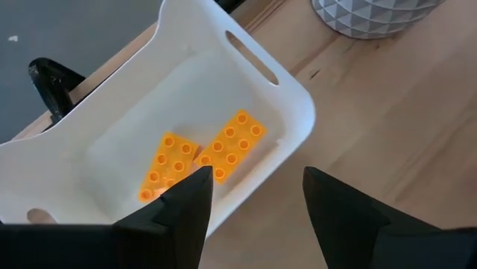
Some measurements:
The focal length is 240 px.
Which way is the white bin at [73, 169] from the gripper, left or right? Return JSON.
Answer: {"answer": "left"}
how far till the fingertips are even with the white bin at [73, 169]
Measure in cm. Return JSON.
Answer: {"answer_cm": 10}
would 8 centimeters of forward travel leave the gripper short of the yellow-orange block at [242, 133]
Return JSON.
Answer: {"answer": true}
